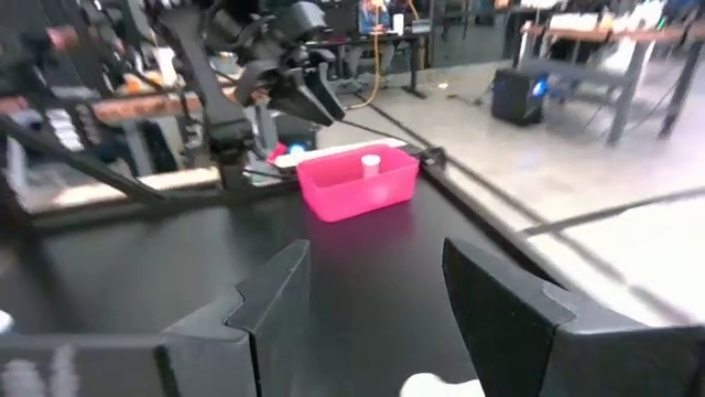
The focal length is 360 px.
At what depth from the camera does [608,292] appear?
1.468 metres

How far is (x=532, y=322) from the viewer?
0.065 metres

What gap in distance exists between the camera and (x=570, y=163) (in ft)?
8.454

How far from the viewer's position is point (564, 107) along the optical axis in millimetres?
3504

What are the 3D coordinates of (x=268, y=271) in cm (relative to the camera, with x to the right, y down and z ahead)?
(-1.9, 1.7, 8.3)

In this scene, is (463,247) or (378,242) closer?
(463,247)

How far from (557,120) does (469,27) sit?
2043 millimetres

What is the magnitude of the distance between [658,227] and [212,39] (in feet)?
7.481

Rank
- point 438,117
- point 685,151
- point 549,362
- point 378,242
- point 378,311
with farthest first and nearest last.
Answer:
point 438,117, point 685,151, point 378,242, point 378,311, point 549,362

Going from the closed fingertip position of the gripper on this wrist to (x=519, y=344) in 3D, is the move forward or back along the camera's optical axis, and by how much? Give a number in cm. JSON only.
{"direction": "back", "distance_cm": 4.0}

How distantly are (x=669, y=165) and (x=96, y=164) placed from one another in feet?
10.441

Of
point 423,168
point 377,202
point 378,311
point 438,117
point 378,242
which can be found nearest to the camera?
point 378,311

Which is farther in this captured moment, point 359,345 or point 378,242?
point 378,242

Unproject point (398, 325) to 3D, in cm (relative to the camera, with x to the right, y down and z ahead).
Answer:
(5.2, 14.1, 39.1)

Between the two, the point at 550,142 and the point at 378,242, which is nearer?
the point at 378,242

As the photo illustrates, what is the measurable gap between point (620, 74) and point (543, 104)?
0.618m

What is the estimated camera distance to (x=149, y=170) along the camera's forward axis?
5.299 ft

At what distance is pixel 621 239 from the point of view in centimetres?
177.5

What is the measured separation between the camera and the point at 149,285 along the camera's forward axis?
1.554 feet

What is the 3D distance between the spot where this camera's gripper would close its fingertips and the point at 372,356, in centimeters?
28.7

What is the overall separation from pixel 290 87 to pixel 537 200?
211.5cm

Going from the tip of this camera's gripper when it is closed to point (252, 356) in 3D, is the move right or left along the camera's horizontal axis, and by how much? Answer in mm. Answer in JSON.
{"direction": "left", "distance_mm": 27}

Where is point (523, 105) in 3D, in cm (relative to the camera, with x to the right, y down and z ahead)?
(152.9, -80.0, 316.5)

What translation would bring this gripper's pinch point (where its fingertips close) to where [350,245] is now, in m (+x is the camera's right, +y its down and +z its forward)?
(-0.010, 0.053, 0.416)

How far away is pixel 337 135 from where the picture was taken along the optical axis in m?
3.337

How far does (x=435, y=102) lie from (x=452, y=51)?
1071mm

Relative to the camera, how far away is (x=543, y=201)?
7.031 feet
